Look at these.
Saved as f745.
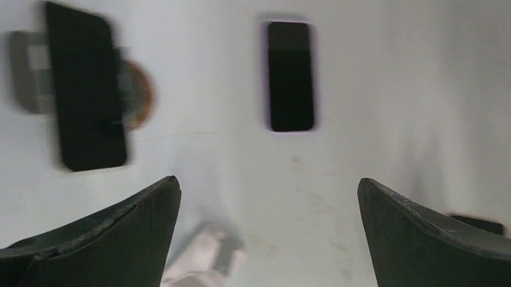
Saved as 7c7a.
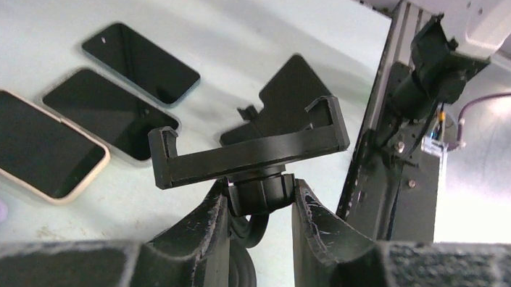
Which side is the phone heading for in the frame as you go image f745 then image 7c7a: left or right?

left

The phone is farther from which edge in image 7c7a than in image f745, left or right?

right

